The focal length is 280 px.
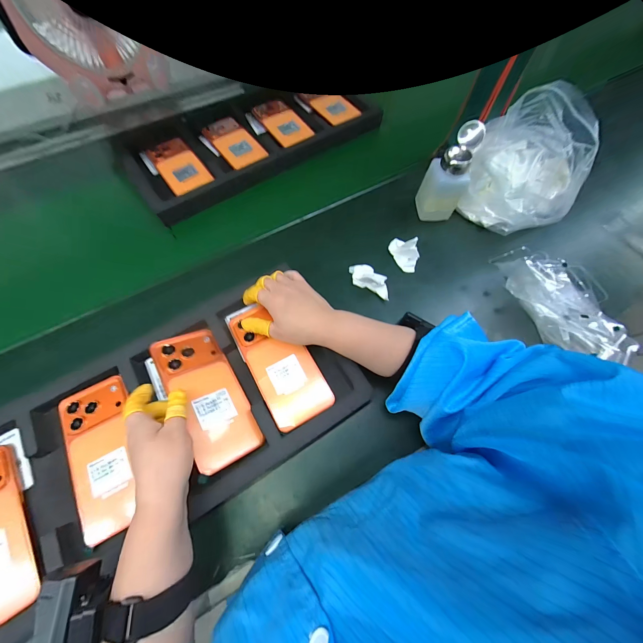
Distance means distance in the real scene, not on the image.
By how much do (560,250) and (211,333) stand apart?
86.5 cm

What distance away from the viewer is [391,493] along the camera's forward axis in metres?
0.231

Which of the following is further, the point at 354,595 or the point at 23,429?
the point at 23,429

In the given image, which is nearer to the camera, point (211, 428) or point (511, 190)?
point (211, 428)

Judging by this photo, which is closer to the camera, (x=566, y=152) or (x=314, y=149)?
(x=566, y=152)

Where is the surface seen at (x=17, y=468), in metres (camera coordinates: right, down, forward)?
(-0.342, 0.165, 0.313)

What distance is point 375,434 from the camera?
14.14 inches

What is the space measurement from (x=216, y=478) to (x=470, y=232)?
0.510 metres

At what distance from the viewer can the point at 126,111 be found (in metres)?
0.611

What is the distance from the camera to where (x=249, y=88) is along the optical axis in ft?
2.077

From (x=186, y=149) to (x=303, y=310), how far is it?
449 millimetres

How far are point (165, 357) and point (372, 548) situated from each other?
28.1 cm

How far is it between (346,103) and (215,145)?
285mm

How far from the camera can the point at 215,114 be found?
57.2 cm

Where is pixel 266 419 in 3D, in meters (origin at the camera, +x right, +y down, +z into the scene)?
(-0.065, 0.115, 0.328)

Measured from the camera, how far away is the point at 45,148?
1.838 feet

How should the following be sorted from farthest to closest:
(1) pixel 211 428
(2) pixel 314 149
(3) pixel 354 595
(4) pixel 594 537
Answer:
(2) pixel 314 149
(1) pixel 211 428
(3) pixel 354 595
(4) pixel 594 537

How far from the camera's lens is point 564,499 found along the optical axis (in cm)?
14.5

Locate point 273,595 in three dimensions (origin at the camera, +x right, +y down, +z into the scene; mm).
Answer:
(-36, 202, 206)

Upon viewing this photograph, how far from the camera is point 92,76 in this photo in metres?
0.545

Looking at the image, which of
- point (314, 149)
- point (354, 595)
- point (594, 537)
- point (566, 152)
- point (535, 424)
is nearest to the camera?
point (594, 537)

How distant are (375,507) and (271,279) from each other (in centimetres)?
26.8

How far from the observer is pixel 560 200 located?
38.9 centimetres
